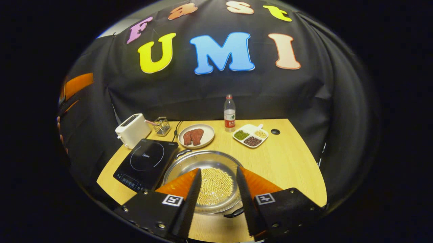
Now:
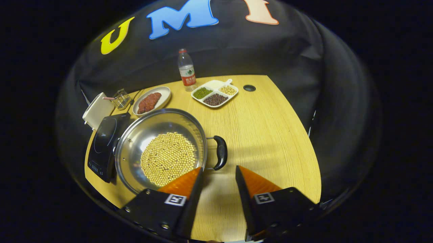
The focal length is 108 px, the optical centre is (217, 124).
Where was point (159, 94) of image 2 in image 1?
[202, 131]
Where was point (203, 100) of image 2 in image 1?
[243, 141]
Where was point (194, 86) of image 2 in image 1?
[233, 128]
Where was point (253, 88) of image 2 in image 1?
[278, 132]
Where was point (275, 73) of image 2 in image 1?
[294, 115]
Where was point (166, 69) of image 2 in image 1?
[208, 107]
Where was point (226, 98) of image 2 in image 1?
[260, 140]
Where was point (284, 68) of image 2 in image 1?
[301, 111]
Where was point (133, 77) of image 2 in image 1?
[173, 107]
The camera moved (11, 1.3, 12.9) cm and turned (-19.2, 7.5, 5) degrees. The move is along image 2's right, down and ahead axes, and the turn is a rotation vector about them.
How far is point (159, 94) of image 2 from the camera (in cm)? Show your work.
Match in image 1: (202, 131)
Lens distortion: too large to triangulate
Depth ≈ 46.3 cm
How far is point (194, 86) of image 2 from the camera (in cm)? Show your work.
Match in image 1: (233, 128)
Lens distortion: too large to triangulate
Depth ≈ 45.3 cm
